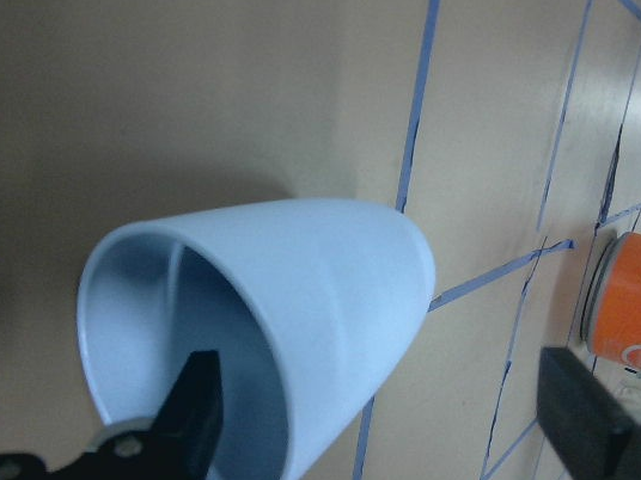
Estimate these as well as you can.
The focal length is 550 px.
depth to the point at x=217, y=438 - 126 mm.
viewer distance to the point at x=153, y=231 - 143 mm.
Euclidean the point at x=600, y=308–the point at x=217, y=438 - 672 mm.
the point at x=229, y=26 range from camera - 167 mm.
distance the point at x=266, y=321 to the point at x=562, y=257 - 513 mm.
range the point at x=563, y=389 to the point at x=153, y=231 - 107 mm.
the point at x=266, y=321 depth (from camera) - 130 mm.
